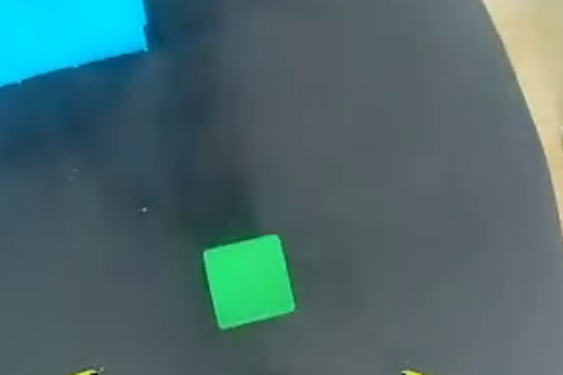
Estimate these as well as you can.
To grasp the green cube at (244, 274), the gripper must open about 2.9 centimetres.
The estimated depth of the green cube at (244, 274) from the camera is 14.8 centimetres.
